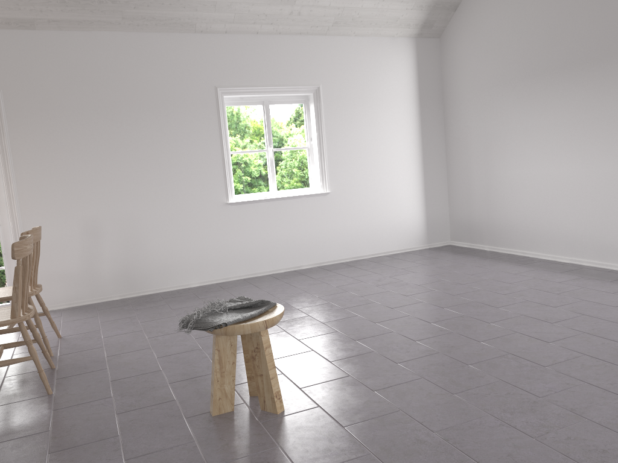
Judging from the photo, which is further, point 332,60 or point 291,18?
point 332,60

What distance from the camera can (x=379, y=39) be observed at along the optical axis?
641 centimetres

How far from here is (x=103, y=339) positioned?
13.3 ft

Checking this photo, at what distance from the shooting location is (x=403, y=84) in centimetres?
658

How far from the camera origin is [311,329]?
12.7 feet

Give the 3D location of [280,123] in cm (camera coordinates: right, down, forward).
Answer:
(-33, -126, 621)

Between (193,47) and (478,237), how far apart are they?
156 inches

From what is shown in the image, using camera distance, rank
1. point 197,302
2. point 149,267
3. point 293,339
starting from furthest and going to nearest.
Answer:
point 149,267
point 197,302
point 293,339

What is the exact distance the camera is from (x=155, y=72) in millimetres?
5414

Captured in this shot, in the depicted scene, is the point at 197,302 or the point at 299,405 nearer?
the point at 299,405

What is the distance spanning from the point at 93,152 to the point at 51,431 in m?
3.29

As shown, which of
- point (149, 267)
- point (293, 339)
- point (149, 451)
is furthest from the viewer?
point (149, 267)

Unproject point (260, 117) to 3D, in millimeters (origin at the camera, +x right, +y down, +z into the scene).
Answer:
(-554, -1305, 6108)

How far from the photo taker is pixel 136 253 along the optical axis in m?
5.47

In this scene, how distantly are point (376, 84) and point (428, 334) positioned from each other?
3792mm

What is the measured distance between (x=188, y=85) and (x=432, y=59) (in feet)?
10.2

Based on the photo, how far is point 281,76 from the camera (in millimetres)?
5950

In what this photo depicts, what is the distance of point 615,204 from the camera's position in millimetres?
4823

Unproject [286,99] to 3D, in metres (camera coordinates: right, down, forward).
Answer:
(-0.26, -1.53, 6.18)

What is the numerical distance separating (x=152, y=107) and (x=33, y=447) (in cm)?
376

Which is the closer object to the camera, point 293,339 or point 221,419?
point 221,419

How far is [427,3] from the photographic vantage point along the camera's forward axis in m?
6.17

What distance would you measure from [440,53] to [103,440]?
5.96 metres
